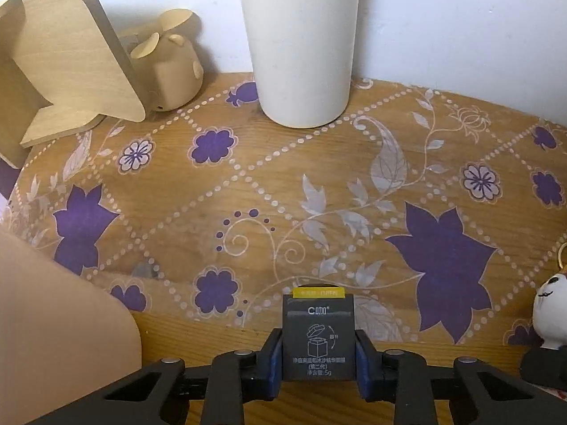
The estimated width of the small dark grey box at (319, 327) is twenty-nine millimetres.
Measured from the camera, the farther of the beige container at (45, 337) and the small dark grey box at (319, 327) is the small dark grey box.
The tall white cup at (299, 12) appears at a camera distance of one hundred twenty-eight millimetres.
